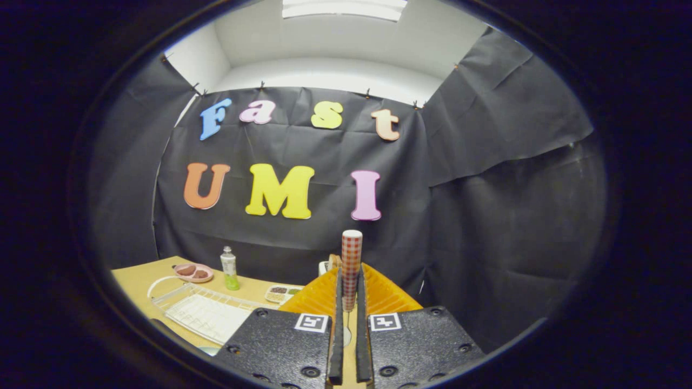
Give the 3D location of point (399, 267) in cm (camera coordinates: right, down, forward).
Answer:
(27.8, 44.9, 89.3)

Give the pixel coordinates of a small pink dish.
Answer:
(193, 272)

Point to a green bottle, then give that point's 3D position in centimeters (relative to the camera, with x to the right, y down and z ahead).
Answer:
(230,268), at (-46.1, 30.6, 49.0)

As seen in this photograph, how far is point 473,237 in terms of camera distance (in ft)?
1.917

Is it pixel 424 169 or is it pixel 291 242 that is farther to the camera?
pixel 424 169

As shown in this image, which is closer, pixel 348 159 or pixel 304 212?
pixel 304 212

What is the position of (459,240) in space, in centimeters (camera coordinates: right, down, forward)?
(50.5, 22.3, 67.6)

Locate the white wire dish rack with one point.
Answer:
[200,310]

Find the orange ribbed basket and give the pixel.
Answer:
(319, 294)

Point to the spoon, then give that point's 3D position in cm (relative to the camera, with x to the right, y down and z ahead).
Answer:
[351, 254], at (0.1, 4.5, 11.8)

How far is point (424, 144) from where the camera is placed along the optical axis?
105.2 centimetres

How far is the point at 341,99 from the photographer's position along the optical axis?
3.359 feet

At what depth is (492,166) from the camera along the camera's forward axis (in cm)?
50.6

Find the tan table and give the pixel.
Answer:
[146,275]

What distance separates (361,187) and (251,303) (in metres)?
0.819

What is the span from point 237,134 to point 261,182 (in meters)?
0.402

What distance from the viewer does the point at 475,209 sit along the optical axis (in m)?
0.604

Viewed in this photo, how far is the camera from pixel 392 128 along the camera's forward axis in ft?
3.463

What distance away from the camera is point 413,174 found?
1.014m

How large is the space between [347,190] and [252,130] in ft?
2.332

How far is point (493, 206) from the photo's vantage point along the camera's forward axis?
50.0 centimetres

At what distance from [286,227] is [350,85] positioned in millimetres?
1222
